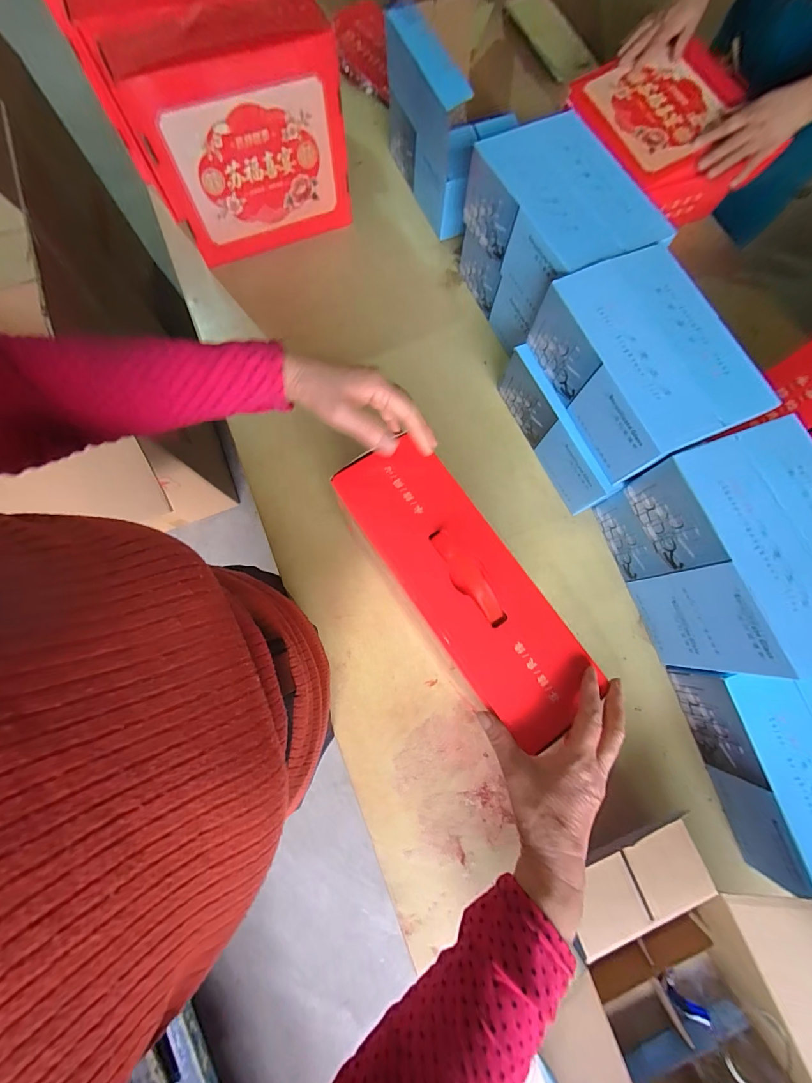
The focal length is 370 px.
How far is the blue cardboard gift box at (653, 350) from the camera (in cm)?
55.3
